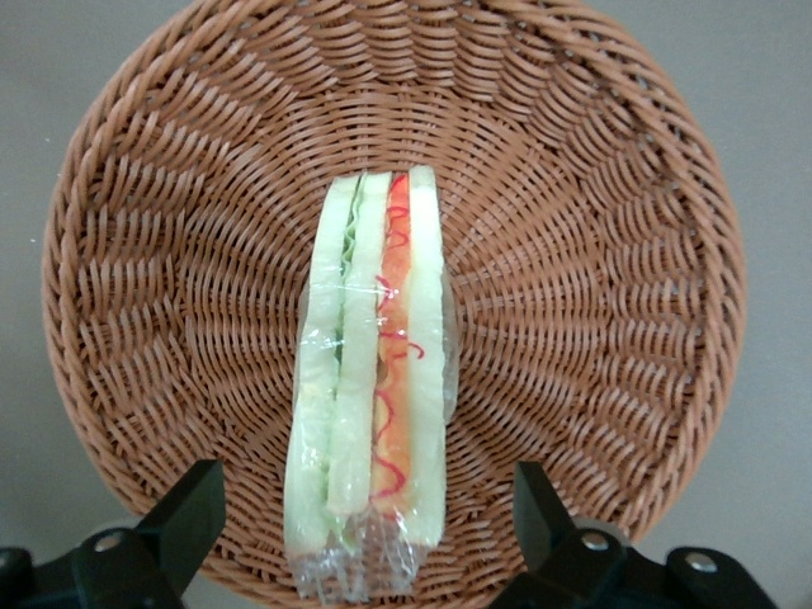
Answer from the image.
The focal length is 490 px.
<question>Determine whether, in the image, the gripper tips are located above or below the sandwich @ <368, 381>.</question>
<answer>below</answer>
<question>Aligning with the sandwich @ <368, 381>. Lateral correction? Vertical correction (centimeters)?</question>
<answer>left 0.1, then up 3.0</answer>
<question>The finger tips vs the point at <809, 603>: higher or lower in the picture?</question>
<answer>higher</answer>
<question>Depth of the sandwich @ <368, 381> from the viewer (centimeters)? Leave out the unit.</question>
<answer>16.0</answer>
